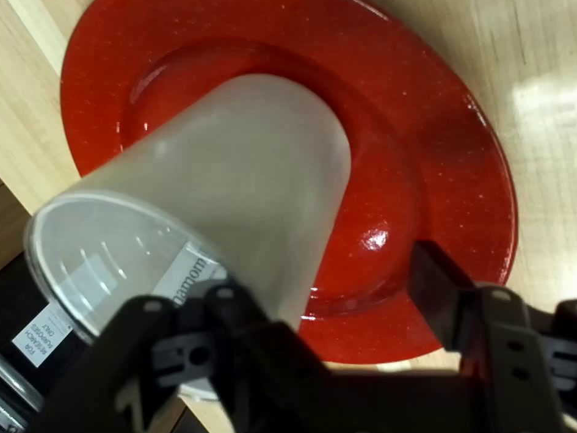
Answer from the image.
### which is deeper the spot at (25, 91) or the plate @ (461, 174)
the spot at (25, 91)

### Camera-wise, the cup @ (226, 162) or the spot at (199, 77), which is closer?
the cup @ (226, 162)

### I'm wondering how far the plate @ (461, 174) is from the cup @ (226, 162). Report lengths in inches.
3.9 inches

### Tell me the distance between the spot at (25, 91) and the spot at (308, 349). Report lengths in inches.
12.2 inches

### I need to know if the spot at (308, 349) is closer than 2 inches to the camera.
no

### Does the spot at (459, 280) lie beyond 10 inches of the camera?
no

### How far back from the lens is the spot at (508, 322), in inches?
4.4 inches

